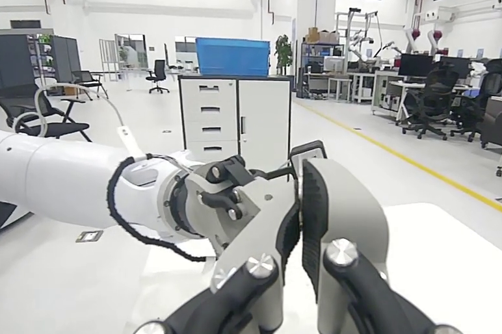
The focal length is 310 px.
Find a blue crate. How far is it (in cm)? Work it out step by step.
Location: (219, 56)
Opposite edges: (197, 55), (268, 58)
Apparent size = √((268 - 197)² + (58 - 55)²) = 71 px
True size ≈ 47.1 cm
Distance = focal length · true size / apparent size = 310 · 47.1 / 71 = 205.6 cm
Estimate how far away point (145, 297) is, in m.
0.435
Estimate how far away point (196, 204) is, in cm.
24.5
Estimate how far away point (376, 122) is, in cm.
505.6
